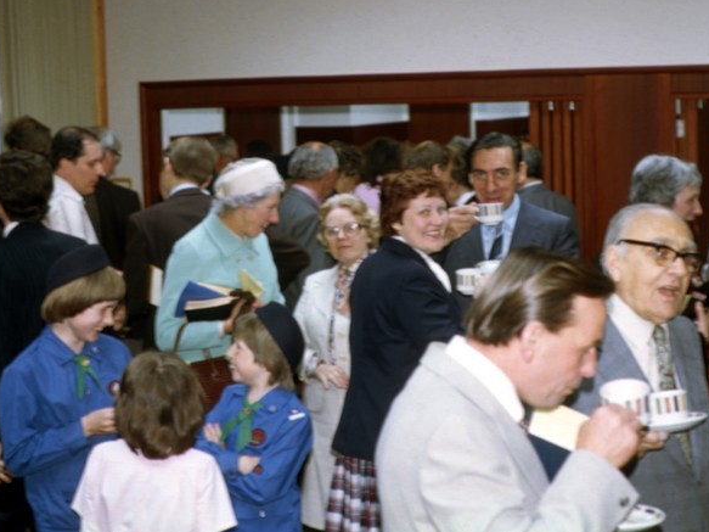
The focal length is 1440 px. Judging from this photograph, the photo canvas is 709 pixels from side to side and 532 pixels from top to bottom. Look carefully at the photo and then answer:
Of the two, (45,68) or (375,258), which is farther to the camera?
(45,68)

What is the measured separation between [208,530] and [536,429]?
151 centimetres

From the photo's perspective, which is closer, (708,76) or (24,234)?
(24,234)

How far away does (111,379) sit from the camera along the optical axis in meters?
4.70

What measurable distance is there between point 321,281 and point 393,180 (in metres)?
1.00

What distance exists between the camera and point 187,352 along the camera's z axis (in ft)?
18.2

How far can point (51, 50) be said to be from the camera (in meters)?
9.54

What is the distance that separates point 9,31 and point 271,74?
182cm

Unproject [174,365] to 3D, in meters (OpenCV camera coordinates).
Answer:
(-0.54, 0.30, 4.28)

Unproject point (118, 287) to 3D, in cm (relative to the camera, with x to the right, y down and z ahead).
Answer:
(-77, 7, 467)

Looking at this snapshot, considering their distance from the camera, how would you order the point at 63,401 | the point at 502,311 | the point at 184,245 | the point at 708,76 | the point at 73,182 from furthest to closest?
the point at 708,76, the point at 73,182, the point at 184,245, the point at 63,401, the point at 502,311

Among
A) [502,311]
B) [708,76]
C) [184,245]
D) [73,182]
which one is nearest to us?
[502,311]

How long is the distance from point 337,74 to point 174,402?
502 cm

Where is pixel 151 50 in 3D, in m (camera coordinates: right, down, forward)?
(-1.31, -1.39, 9.29)

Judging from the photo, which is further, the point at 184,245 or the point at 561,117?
the point at 561,117

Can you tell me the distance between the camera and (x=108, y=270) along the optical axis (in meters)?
4.68

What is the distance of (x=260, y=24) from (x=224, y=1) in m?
0.28

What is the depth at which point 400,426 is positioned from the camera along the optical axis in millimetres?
2521

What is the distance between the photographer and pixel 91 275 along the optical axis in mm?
4624

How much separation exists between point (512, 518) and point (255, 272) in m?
3.44

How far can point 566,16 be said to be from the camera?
28.2ft

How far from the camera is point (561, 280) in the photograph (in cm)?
259

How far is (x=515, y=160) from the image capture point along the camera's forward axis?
6.21m
